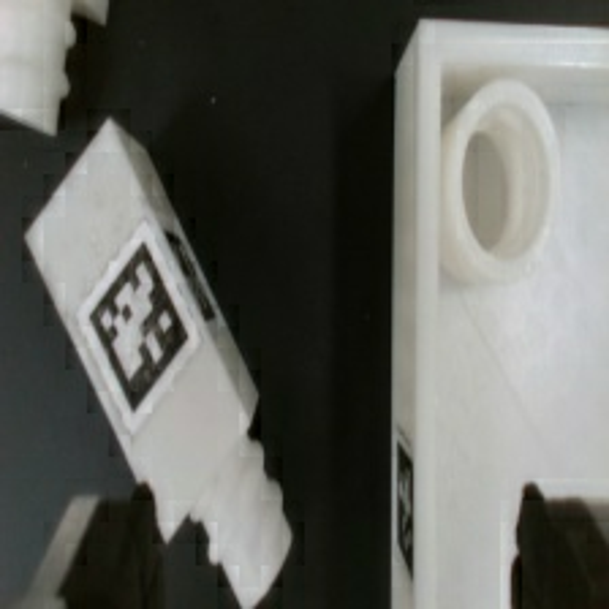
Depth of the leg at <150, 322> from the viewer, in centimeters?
approximately 12.0 cm
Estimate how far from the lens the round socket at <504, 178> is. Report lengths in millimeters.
approximately 141 mm
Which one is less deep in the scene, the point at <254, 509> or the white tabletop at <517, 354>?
the point at <254, 509>
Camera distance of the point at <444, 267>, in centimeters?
approximately 14.6 cm
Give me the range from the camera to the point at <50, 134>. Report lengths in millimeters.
approximately 147 mm
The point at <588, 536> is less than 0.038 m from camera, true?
no
